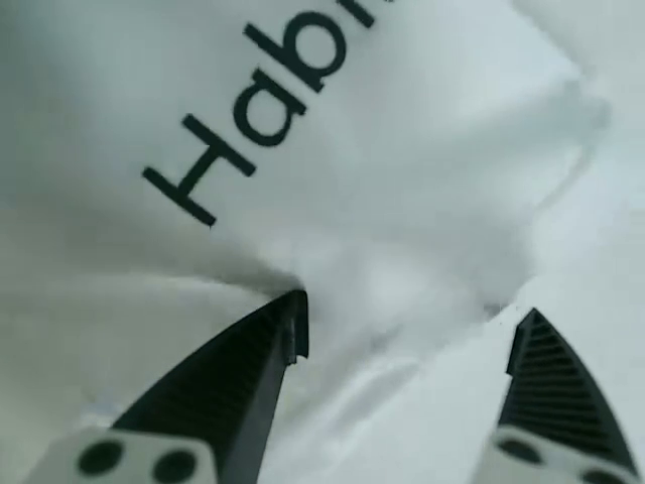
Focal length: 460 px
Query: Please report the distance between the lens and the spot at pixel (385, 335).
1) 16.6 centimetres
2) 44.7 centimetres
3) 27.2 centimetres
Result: 1)
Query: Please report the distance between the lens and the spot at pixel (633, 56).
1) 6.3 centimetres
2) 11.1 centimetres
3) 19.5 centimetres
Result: 2)
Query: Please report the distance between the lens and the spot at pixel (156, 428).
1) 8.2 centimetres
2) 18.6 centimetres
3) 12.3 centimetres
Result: 1)
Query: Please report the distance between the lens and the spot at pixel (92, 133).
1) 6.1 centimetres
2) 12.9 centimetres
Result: 2)
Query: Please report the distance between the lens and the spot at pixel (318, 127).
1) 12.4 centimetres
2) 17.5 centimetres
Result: 1)
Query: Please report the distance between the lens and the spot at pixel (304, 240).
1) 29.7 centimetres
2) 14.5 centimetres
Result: 2)
